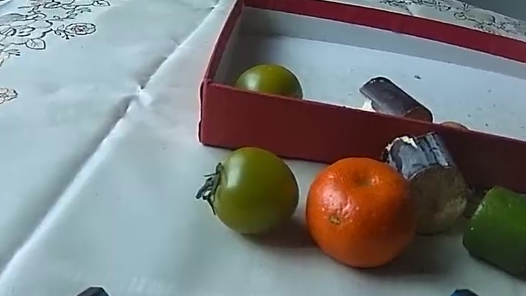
[request] In the camera view, does sliding the green fruit at (510,226) toward the green tomato at (251,189) mean moving it left or right?
[reply] left
[request] To grab the green tomato at (251,189) from the side while staying clear of the green fruit at (510,226), approach from its left or right side, camera's view?
[reply] left
